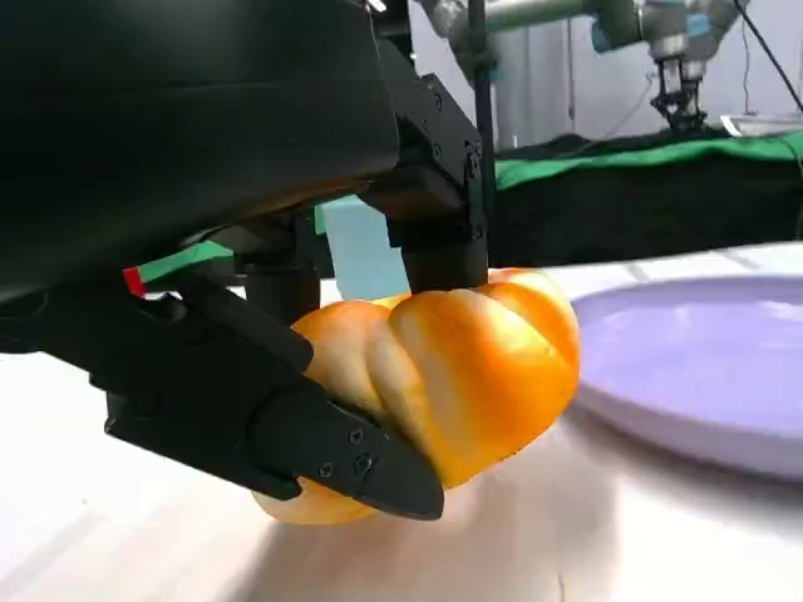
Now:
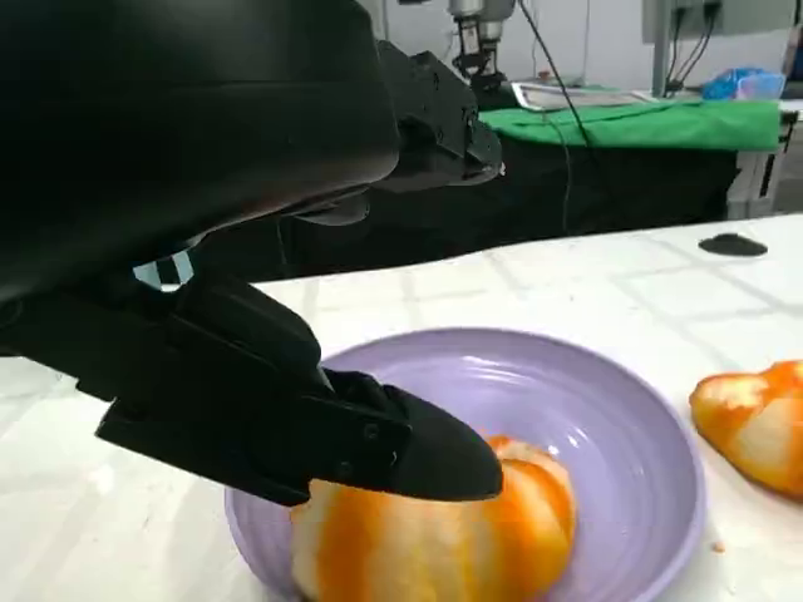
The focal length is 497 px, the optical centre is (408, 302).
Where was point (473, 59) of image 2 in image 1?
[675, 98]
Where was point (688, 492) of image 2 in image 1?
out of view
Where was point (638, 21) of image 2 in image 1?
out of view
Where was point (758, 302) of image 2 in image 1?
out of view
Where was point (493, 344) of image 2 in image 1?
[774, 289]
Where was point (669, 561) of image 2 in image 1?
out of view
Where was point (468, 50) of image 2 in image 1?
[669, 90]
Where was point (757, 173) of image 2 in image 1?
out of view
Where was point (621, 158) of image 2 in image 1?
out of view
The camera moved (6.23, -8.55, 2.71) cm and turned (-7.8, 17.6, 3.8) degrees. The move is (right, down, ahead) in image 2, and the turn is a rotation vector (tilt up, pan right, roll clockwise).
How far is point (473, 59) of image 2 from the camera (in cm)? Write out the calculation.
Same point in image 1: (675, 98)
Lens distortion: small
Without the rotation = (675, 98) rotated by (7.8, -17.6, -3.8) degrees = (497, 28)
Parallax in y = 28 - 59 = -31 px
Pixels from centre = 28 - 302 = -274 px
Depth = (focal length × move down - pixels from centre × move ahead) / parallax = (497 × (-8.55) - (-274) × 2.71) / (-31) = (-4249.35 - (-742.54)) / (-31) = -3506.81 / (-31) = 113.1 cm
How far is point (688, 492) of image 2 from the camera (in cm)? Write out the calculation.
Same point in image 1: out of view, so can't triangulate
Estimated depth ≈ 18.6 cm
